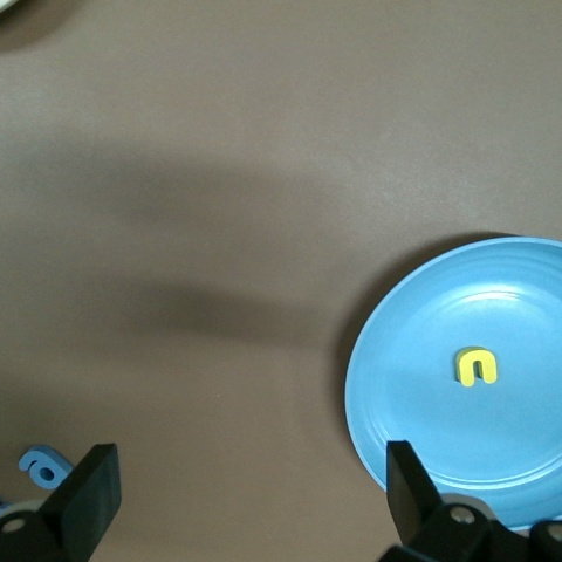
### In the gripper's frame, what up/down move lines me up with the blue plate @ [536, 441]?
Go 6 cm down.

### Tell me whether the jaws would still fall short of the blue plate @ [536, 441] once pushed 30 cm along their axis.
no

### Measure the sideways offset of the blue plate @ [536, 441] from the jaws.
Just about 18 cm right.

